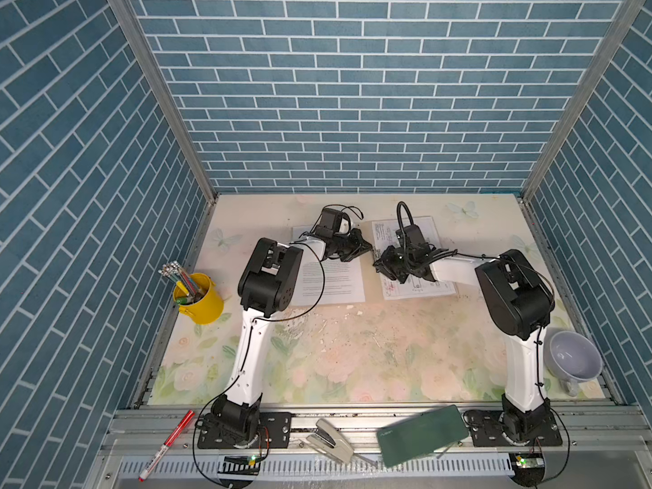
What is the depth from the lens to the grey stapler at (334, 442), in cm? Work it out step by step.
Edge pixels: (315, 430), (354, 453)
Real span ≈ 9.6 cm
Span in the image = √((354 − 315)² + (453 − 430)²) = 45 px
Focal length ≈ 330 px
Distance from the camera = focal length × real span / span in the image = 330 × 9.6 / 45 = 70.4 cm
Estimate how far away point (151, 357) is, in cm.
90.5
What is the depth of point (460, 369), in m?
0.841
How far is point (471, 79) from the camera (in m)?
0.945
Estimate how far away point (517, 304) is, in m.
0.555
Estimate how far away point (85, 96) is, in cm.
68.6
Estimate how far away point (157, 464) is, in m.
0.708
